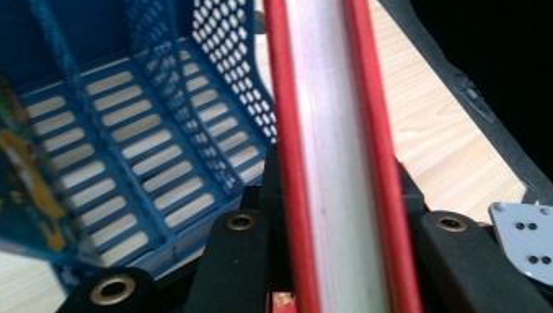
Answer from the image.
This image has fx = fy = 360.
Input: Would you say the spot at pixel (x=460, y=23) is behind the spot at pixel (x=10, y=101), depth-wise, from the camera's view?
Output: yes
Input: Distance of the spot at pixel (x=454, y=110) from the lens?
Output: 56.9 cm
Input: Please report the distance between the lens and the spot at pixel (x=493, y=52).
Output: 112.6 cm
Input: distance camera the spot at pixel (x=152, y=175)
Output: 41.4 cm
Input: Find the depth of the spot at pixel (x=111, y=39).
Output: 43.2 cm
Input: Give me the depth of the spot at pixel (x=491, y=46).
Output: 112.2 cm
